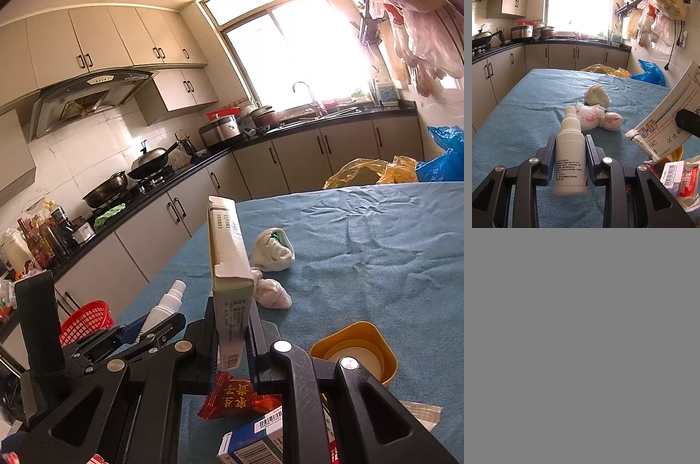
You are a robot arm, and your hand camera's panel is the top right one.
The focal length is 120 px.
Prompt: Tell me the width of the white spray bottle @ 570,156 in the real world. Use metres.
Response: Maybe 0.027m.

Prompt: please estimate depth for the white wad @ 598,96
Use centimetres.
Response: 24.1cm from the camera.

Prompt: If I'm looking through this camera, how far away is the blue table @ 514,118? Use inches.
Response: Close to 8.6in.

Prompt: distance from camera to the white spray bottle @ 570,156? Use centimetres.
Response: Maybe 9.0cm.

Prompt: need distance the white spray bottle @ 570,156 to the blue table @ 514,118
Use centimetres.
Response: Estimated: 17.4cm.

